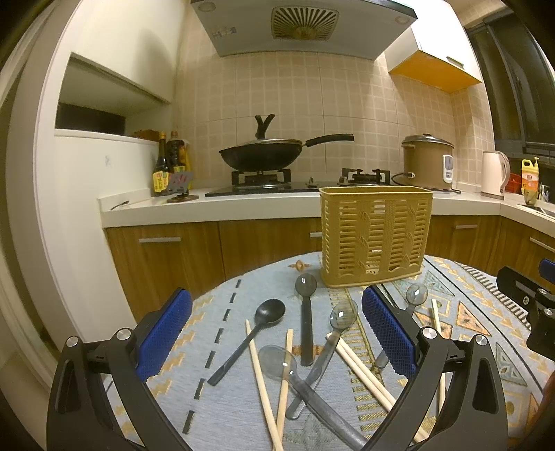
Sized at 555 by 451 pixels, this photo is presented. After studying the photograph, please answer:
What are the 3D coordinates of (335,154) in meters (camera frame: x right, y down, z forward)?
(0.304, -0.389, 1.032)

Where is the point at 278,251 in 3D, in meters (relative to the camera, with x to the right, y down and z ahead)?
(0.004, 0.054, 0.539)

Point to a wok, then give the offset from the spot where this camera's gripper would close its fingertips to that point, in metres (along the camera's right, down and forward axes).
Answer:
(260, 152), offset (-0.053, -0.284, 0.528)

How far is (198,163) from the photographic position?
1.035 m

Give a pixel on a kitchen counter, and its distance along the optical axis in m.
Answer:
(242, 207), 0.496 m

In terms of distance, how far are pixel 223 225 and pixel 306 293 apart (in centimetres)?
30.5

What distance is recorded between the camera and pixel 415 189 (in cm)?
32.3

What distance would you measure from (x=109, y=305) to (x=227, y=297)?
1.693ft

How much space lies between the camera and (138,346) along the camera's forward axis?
5.7 cm

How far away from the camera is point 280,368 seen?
7.07 inches

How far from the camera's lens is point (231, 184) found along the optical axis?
106.7 centimetres

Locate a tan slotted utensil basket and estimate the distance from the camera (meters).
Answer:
(375, 236), 0.287 meters

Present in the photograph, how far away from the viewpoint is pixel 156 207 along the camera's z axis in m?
0.495

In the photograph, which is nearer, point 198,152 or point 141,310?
point 141,310

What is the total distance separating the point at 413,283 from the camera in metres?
0.290

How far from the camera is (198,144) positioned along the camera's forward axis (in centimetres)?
100.8

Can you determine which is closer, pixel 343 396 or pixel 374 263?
pixel 343 396

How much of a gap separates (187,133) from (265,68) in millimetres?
546

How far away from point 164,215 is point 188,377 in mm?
435

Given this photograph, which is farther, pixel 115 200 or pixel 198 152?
pixel 198 152
